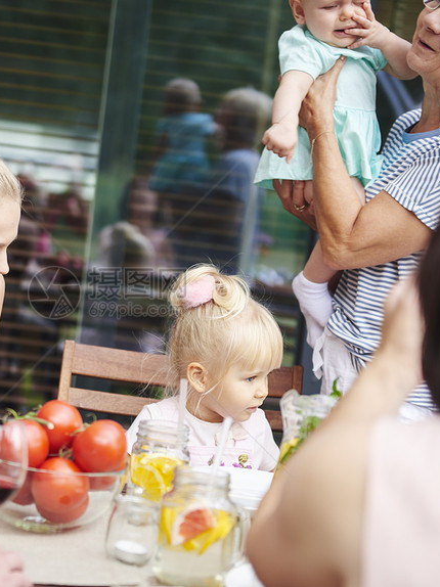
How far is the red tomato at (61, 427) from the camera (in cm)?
143.5
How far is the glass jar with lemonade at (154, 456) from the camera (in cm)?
157.7
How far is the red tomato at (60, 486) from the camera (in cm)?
134.7
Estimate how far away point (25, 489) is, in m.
1.368
